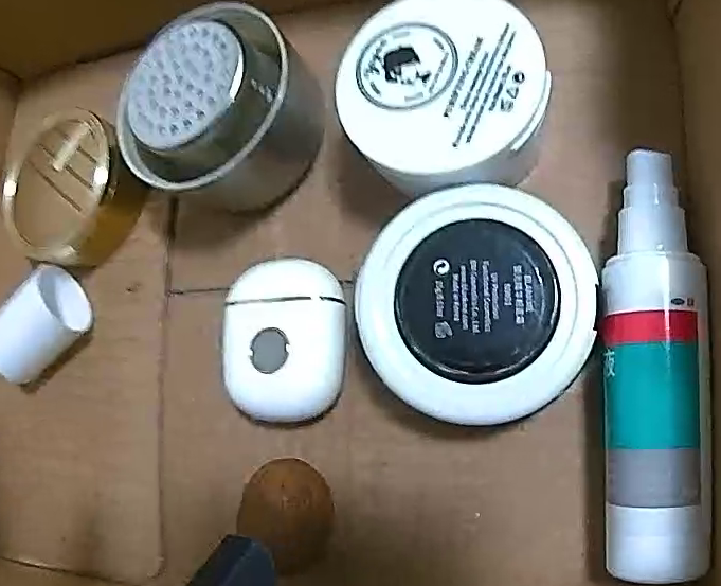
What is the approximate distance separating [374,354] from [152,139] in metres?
0.102

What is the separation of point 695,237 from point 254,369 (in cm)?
15.0

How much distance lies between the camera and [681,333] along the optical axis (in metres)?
0.163

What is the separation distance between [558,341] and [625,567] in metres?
0.069

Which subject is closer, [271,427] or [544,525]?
[544,525]

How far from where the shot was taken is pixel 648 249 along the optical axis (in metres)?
0.172

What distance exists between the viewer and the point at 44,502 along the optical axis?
10.27 inches

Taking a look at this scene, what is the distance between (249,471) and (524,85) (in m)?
0.161

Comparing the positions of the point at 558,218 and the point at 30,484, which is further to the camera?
the point at 30,484

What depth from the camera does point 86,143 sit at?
9.63 inches

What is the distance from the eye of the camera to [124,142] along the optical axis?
220 millimetres

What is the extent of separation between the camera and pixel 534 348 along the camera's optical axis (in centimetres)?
17.8

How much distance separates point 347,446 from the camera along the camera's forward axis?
221mm

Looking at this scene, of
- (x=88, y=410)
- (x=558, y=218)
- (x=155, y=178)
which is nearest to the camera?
(x=558, y=218)

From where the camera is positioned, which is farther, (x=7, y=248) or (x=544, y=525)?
(x=7, y=248)

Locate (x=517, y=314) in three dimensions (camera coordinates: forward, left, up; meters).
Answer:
(0.180, -0.044, -0.006)

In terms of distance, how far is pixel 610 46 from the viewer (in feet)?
0.698

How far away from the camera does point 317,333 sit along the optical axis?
212 millimetres

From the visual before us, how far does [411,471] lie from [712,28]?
171 mm

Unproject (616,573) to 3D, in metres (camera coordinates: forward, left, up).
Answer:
(0.165, -0.071, -0.082)

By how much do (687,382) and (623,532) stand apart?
1.86 inches

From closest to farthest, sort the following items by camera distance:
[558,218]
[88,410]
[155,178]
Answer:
1. [558,218]
2. [155,178]
3. [88,410]

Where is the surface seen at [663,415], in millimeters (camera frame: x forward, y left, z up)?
(160, -81, -33)
